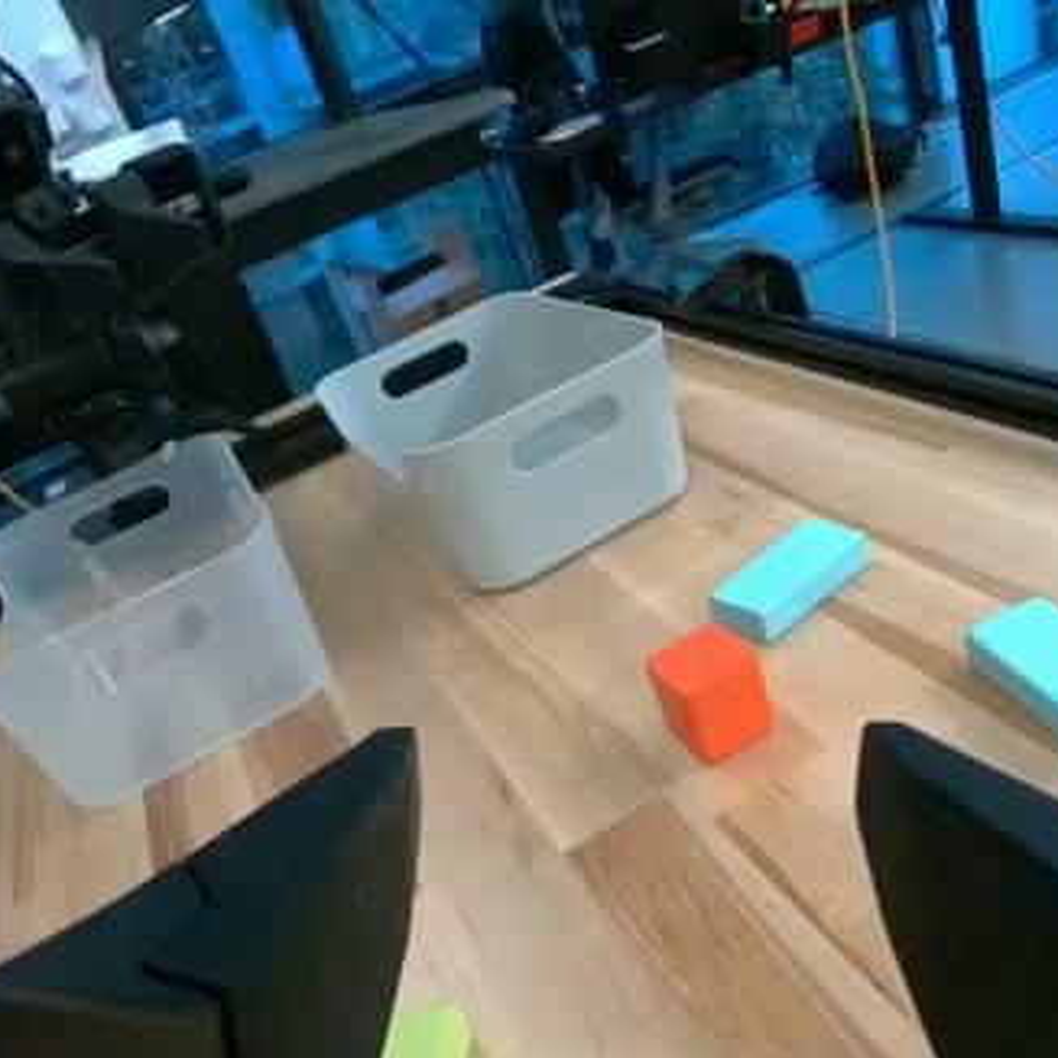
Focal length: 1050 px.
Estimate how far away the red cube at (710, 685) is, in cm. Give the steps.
Physical span ≈ 4.3 cm
Edges: (685, 635), (743, 751)
Apparent span = sqrt((743 - 685)^2 + (751 - 635)^2) = 130 px
Distance from the camera = focal length * physical span / apparent span = 1050 * 4.3 / 130 = 34.7 cm
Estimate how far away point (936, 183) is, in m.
3.963
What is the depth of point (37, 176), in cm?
51.8
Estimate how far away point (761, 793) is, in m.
0.332
